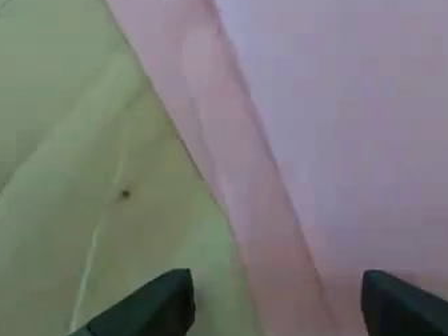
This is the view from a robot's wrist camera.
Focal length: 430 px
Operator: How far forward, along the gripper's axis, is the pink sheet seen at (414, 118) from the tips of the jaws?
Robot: Roughly 0.031 meters ahead of the tips.
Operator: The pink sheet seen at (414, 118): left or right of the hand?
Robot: Right.
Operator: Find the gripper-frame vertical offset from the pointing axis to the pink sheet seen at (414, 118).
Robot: It's 0.039 meters up in the gripper's frame.
